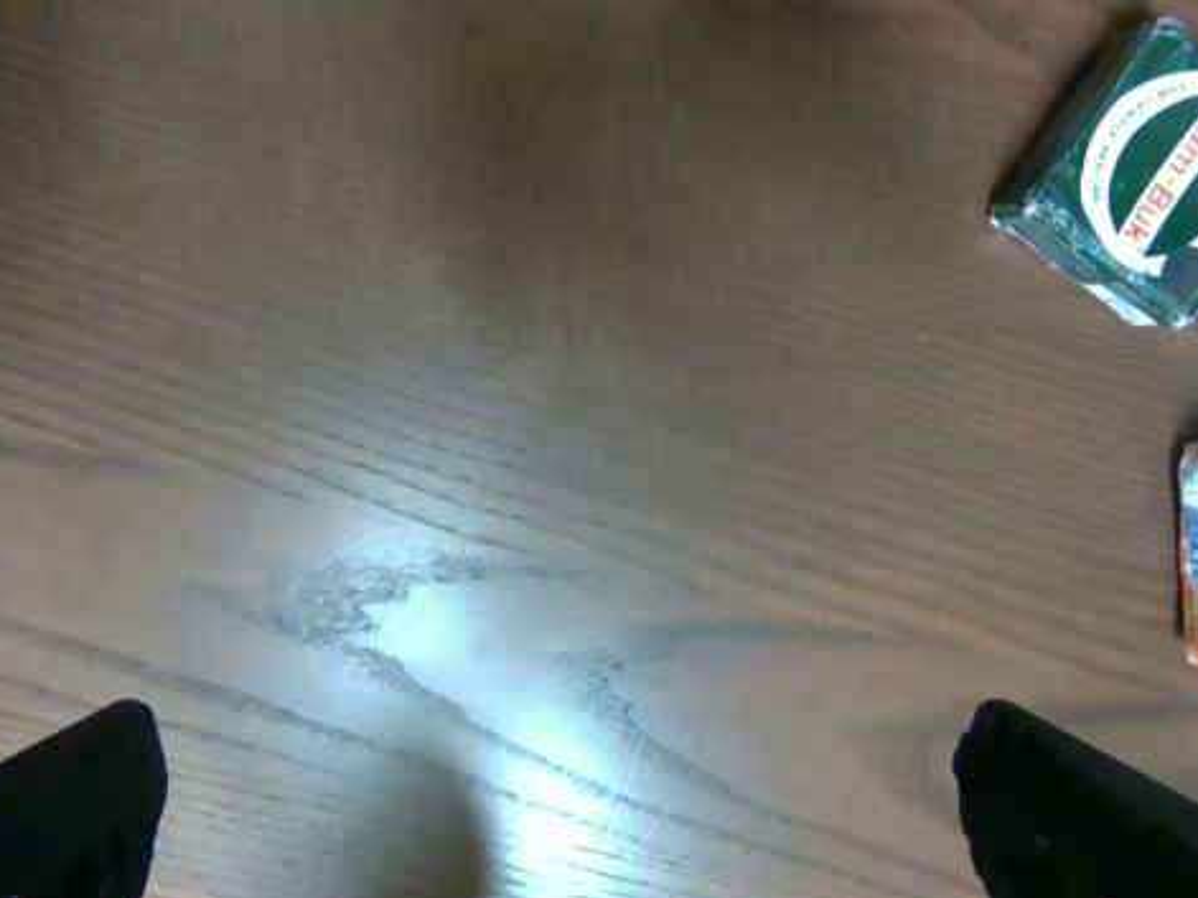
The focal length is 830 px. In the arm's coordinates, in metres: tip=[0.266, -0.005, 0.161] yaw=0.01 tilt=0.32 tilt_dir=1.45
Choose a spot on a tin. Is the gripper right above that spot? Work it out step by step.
Tin: at (1158, 174)
Spot straight below the gripper: (524, 492)
Offset right in the image ≈ 0.179 m
Offset up in the image ≈ 0.096 m
Image right, in the arm's axes = (cos(yaw), sin(yaw)) = (cos(0.01), sin(0.01)) = (1.000, 0.010)
Image up, in the arm's axes = (-sin(yaw), cos(yaw)) = (-0.010, 1.000)
Move = offset right · image right + offset up · image up = 0.179 · (1.000, 0.010) + 0.096 · (-0.010, 1.000) = (0.178, 0.098) m
Target = tip + move = (0.266, -0.005) + (0.178, 0.098) = (0.444, 0.093) m
Length of the move = √(0.178² + 0.098²) = 0.203 m
Lined up (within 0.02 m)? 0.203 ≥ 0.02, so no
